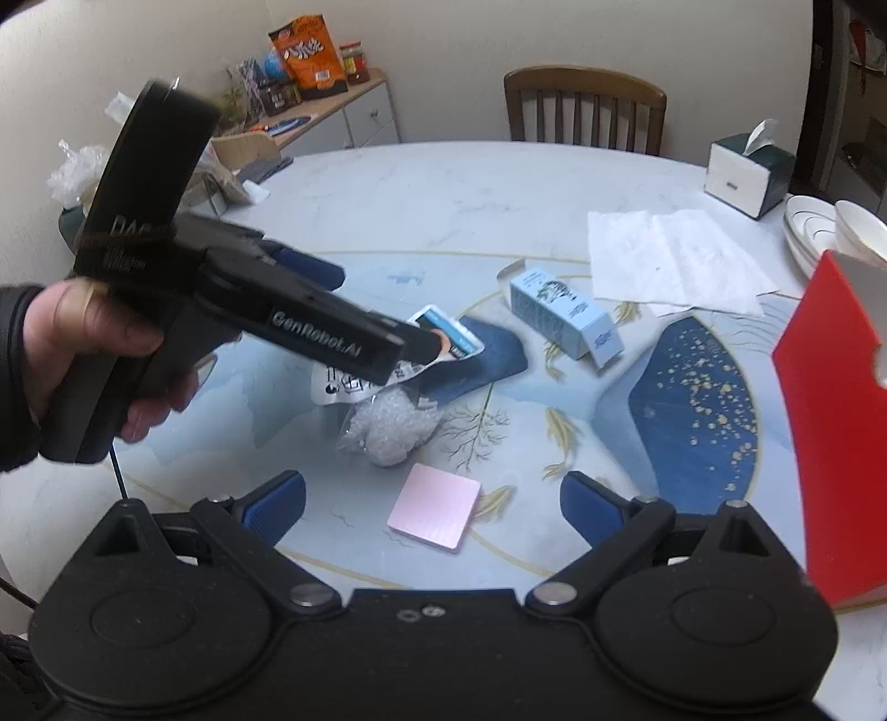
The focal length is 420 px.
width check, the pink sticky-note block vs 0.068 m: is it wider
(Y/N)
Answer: N
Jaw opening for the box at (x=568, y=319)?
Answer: around 0.040 m
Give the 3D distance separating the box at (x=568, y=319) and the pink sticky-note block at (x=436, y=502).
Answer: around 0.146 m
